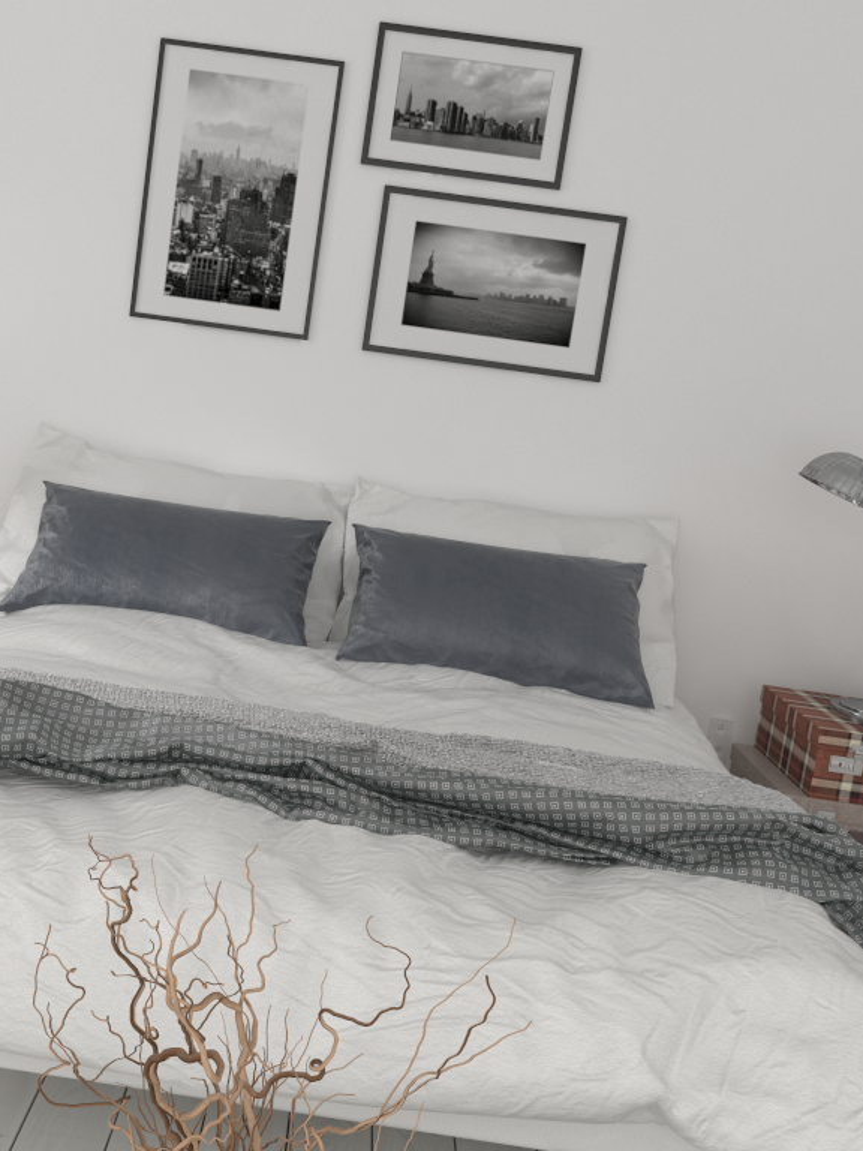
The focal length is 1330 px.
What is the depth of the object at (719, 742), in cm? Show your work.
Endpoints: (730, 718), (726, 767)
True size ≈ 15.3 cm
Size in the image = √((730 − 726)² + (767 − 718)²) = 49 px
Distance from the camera = focal length × true size ÷ size in the image = 1330 × 15.3 ÷ 49 = 415.3 cm
